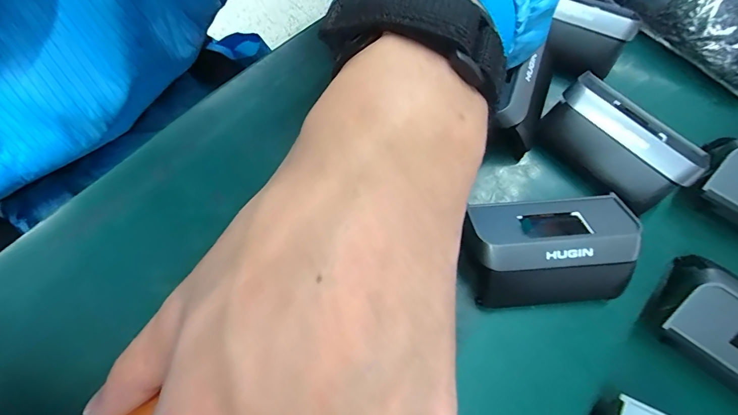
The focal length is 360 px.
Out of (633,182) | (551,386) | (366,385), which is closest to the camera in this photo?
(366,385)

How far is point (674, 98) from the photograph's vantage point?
244 mm

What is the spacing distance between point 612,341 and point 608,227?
0.055 m

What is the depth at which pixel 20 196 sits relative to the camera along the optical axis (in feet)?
0.938

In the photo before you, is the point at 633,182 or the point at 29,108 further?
the point at 29,108

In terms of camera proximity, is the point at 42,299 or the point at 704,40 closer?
the point at 42,299

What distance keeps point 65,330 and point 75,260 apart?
32mm

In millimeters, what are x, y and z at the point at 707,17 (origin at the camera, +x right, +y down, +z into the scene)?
(196, -110, 211)

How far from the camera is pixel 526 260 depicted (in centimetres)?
15.6

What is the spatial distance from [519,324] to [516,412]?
0.037 meters

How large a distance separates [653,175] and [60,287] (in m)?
0.287

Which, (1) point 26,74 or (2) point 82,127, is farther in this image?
(2) point 82,127

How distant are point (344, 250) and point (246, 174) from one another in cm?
11.3

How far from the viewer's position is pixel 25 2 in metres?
0.181

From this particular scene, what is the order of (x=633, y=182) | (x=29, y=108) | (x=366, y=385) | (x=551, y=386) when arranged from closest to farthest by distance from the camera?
(x=366, y=385) < (x=551, y=386) < (x=633, y=182) < (x=29, y=108)

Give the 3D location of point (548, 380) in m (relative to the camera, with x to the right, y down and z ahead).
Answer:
(0.081, 0.078, 0.163)

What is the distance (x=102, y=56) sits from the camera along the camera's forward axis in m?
0.201

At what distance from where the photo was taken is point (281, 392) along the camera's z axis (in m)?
0.084

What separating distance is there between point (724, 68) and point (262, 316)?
0.943 ft

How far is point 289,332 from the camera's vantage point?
0.087 metres

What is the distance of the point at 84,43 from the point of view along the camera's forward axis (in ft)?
0.643

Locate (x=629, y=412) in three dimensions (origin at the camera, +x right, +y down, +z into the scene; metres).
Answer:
(0.102, 0.081, 0.143)

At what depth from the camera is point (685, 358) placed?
6.62 inches
